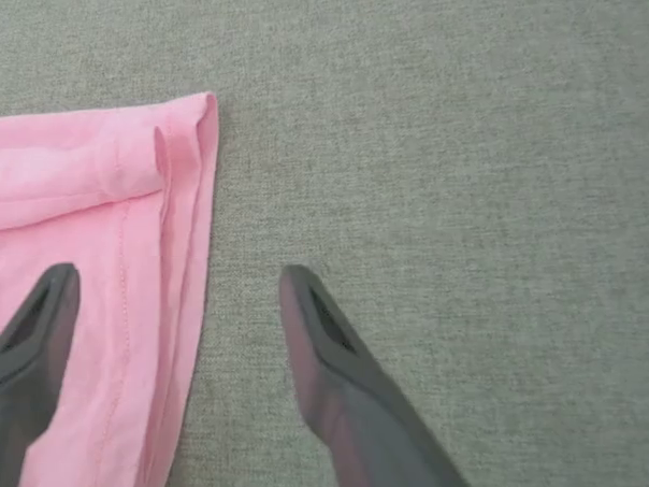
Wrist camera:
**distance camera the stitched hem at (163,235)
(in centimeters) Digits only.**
17.9

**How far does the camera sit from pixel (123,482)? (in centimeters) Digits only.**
14.4

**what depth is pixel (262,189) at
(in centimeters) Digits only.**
19.1

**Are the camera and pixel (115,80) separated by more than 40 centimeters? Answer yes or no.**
No

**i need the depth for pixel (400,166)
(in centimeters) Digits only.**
19.4

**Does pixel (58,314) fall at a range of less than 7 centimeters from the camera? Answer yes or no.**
No

